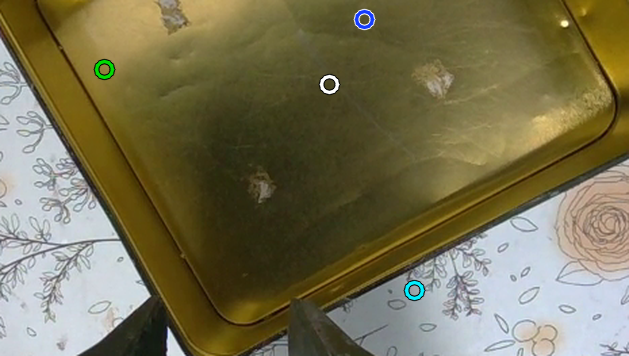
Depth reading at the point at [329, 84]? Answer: about 230 millimeters
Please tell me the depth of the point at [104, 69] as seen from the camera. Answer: about 233 millimeters
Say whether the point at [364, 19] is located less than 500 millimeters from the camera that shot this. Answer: yes
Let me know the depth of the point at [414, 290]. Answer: about 237 millimeters
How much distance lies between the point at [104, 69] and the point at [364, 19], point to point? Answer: about 104 millimeters
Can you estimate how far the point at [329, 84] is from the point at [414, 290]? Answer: about 87 millimeters
